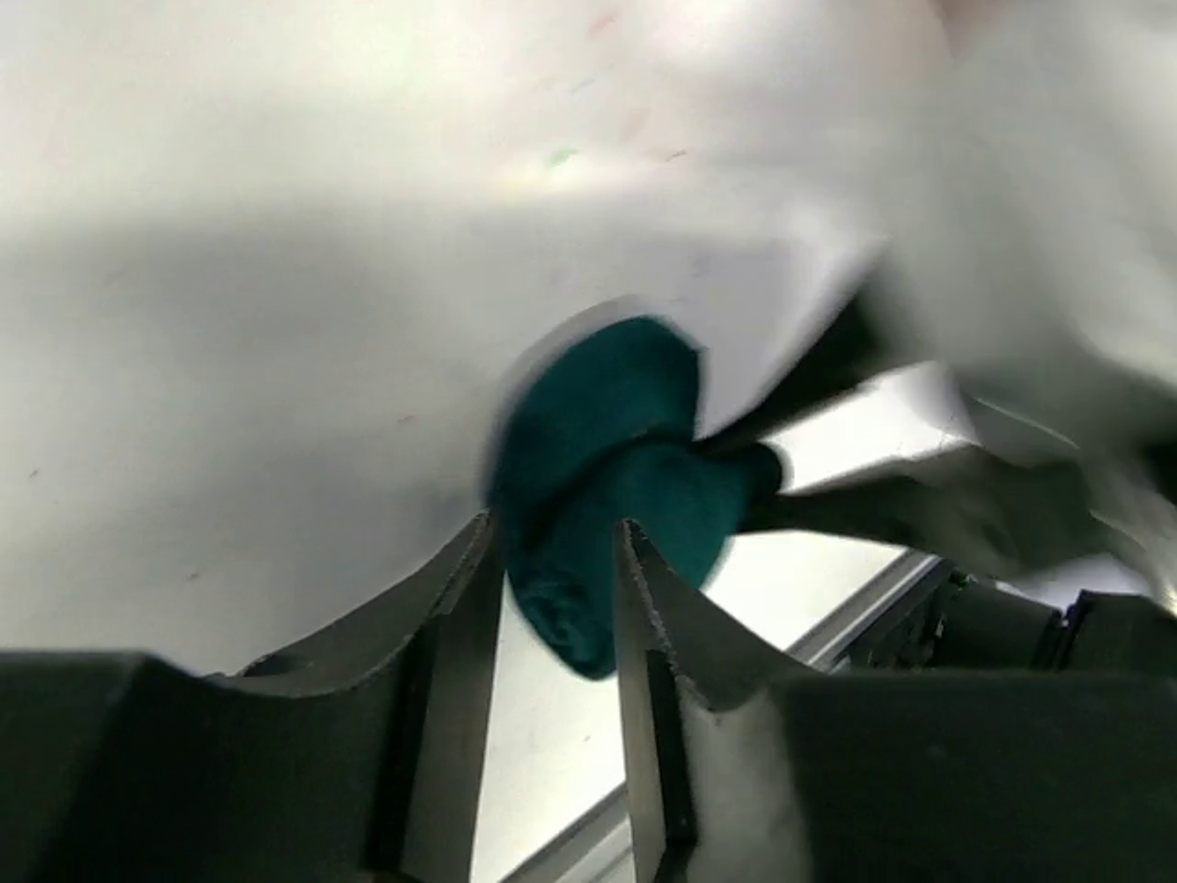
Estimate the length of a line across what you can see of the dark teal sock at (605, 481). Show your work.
Real size ≈ 7.1 cm
Endpoints: (524, 397), (702, 582)
Size in pixels = √((702 - 524)² + (582 - 397)²) = 257 px
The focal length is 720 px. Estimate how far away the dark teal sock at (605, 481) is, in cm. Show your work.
Depth = focal length · real size / size in pixels = 720 · 7.1 / 257 = 19.9 cm
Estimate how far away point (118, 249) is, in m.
0.124
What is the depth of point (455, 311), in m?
0.174
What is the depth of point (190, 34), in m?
0.125
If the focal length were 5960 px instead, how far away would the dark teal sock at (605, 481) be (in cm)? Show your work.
Depth = focal length · real size / size in pixels = 5960 · 7.1 / 257 = 164.7 cm
